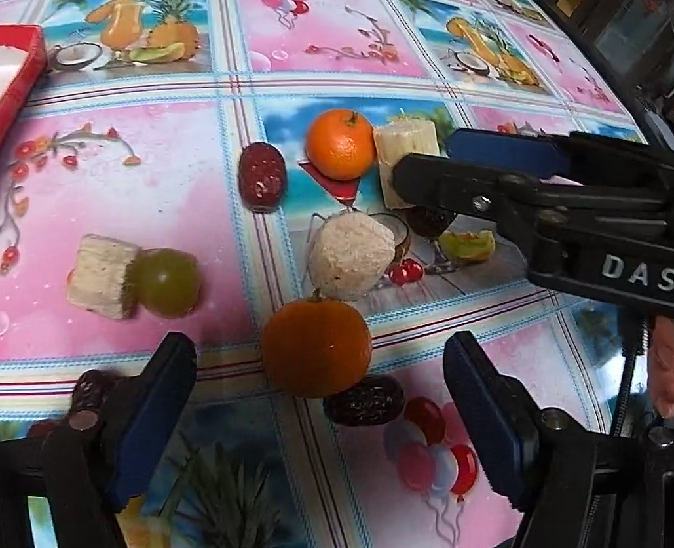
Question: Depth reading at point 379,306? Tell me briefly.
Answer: From where the picture was taken, point 379,306 is about 16.9 cm away.

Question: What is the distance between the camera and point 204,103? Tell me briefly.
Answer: From where the picture was taken, point 204,103 is about 18.8 cm away.

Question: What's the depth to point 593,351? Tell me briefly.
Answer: Measured from the camera, point 593,351 is 19.2 cm away.

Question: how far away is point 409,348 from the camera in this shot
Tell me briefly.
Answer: The estimated depth of point 409,348 from the camera is 16.5 cm.

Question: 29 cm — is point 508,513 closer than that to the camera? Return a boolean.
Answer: true

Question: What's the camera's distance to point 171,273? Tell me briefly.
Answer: In camera coordinates, point 171,273 has a depth of 12.7 cm.

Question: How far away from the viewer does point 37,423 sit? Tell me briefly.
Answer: Point 37,423 lies at roughly 10.9 cm from the camera.

